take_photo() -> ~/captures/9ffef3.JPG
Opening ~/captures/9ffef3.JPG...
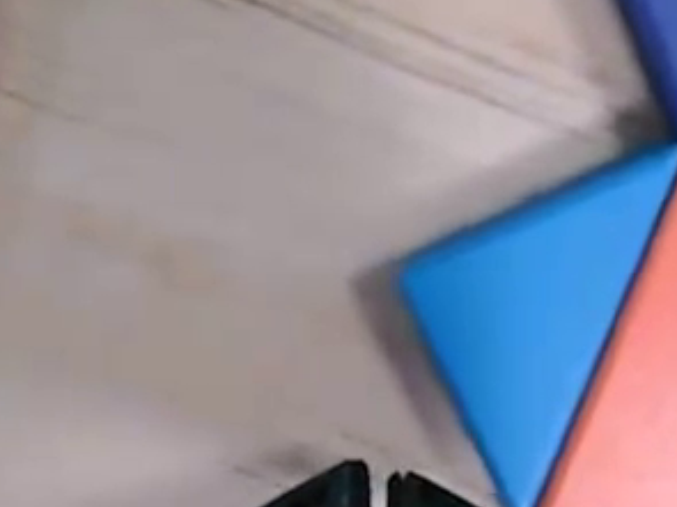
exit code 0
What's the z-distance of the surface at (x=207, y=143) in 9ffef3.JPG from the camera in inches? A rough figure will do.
Estimated at 5 inches.
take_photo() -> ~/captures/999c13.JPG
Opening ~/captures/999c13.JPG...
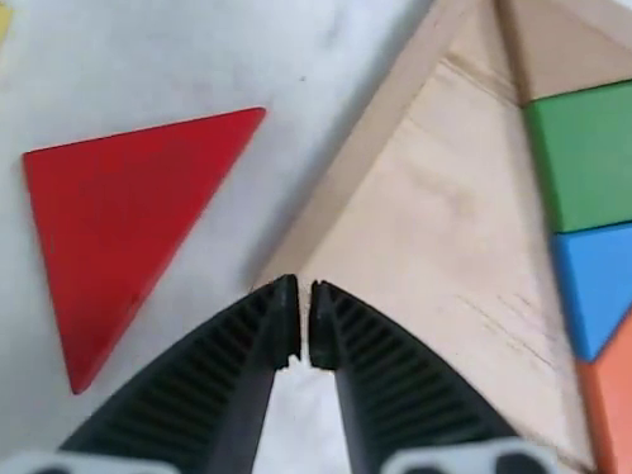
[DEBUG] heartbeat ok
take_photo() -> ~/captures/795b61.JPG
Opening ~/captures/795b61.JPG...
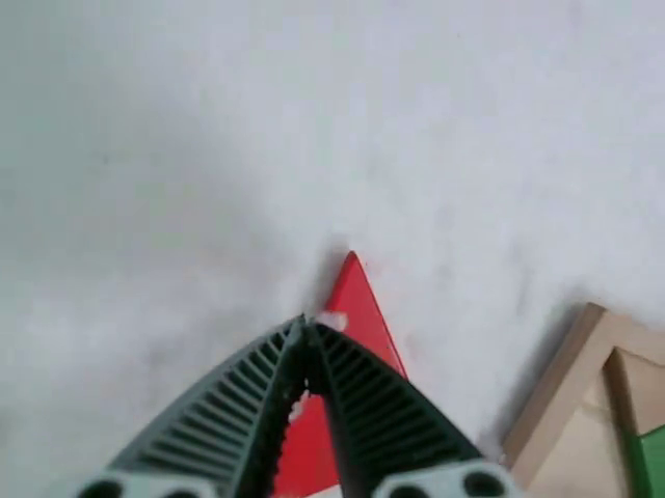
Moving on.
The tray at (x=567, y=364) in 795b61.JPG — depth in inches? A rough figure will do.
Close to 6 inches.
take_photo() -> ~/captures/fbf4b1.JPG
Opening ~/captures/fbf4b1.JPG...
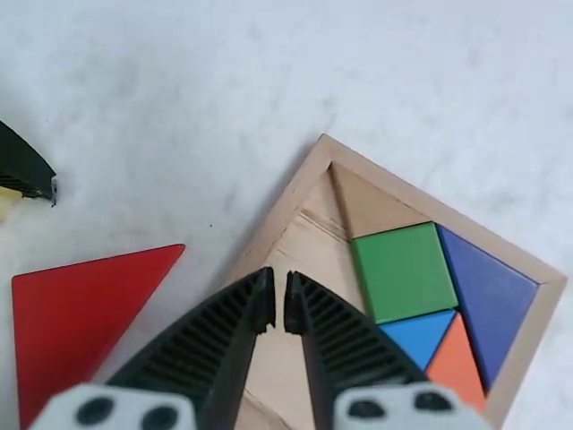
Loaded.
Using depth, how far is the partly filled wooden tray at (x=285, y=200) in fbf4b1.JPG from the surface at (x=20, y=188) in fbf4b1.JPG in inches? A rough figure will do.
4 inches
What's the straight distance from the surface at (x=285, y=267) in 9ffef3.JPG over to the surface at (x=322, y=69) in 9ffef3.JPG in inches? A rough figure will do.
Somewhere around 1 inch.
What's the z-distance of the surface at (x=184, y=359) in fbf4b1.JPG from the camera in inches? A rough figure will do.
Its depth is about 3 inches.
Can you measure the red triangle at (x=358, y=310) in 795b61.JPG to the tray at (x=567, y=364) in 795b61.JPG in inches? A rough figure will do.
They're about 3 inches apart.
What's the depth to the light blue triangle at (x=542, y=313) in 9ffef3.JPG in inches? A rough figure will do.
4 inches from the camera.
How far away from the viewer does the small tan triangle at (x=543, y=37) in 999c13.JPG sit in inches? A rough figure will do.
About 6 inches from the camera.
